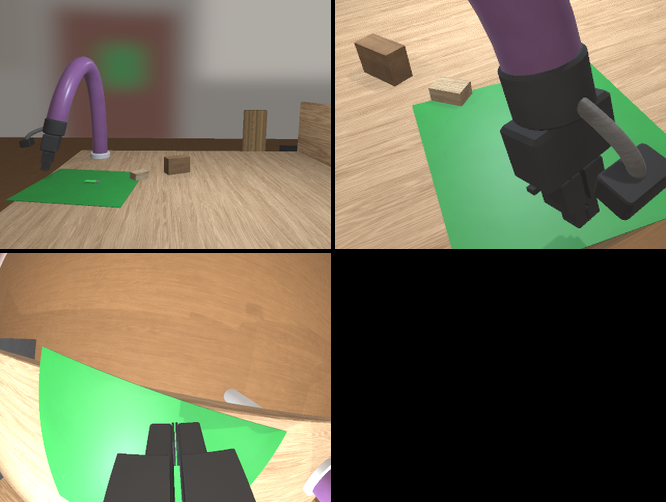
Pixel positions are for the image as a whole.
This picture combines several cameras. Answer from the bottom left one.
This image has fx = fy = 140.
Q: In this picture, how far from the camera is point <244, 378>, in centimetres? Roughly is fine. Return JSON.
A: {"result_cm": 75}
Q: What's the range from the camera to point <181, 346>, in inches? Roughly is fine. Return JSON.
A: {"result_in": 30}
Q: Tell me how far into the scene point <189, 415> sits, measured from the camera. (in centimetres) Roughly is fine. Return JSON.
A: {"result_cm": 12}
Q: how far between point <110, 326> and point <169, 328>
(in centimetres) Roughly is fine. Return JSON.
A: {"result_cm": 36}
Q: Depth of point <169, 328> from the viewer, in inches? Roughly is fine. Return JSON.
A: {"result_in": 30}
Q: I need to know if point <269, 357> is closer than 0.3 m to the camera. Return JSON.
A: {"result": false}
